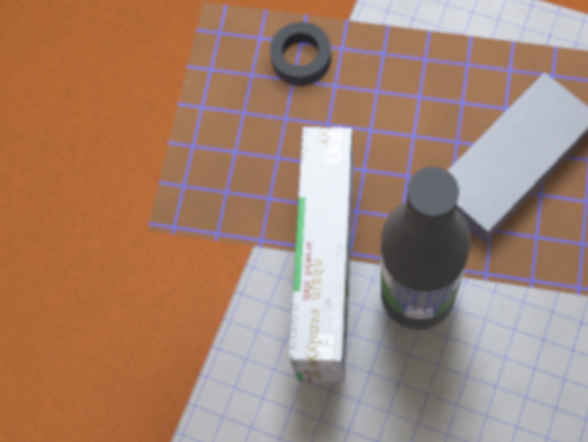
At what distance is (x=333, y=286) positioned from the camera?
2.346 feet

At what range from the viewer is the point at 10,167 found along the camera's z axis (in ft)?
6.099

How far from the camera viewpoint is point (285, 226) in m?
0.824

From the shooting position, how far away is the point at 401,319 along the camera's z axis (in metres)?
0.770

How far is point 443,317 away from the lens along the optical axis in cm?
77.6

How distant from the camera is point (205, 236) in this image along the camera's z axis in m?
0.826

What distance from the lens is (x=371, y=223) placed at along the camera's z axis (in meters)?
0.819

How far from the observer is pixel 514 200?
2.573 feet

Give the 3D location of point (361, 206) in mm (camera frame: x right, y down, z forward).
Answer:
(56, -12, 824)

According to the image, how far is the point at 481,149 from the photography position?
31.50 inches
